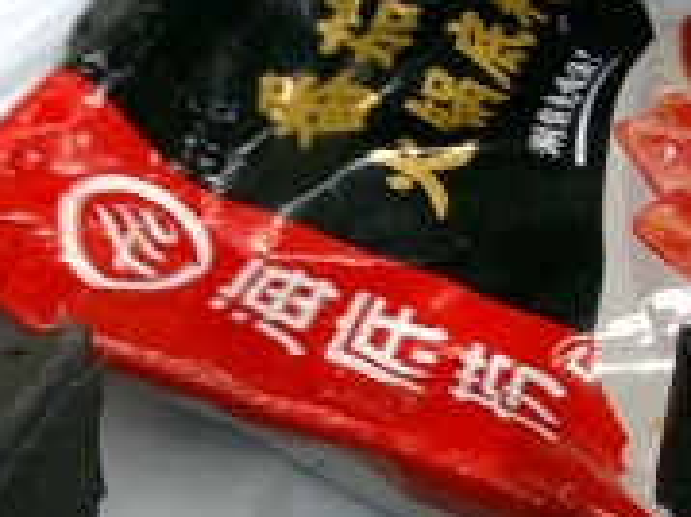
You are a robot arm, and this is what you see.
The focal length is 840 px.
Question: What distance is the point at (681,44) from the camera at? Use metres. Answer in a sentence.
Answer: In camera coordinates, the point at (681,44) has a depth of 0.187 metres.

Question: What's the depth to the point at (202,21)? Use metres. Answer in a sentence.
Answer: From the viewpoint of this photo, the point at (202,21) is 0.173 metres away.

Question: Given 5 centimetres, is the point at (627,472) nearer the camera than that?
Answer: No.

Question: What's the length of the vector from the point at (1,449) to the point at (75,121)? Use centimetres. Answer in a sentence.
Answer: In the real scene, the point at (1,449) and the point at (75,121) are separated by 8.6 centimetres, point to point.

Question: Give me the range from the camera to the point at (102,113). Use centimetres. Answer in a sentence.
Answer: Looking through the camera, the point at (102,113) is about 14.7 centimetres away.

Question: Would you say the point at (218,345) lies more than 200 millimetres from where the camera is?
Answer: No.

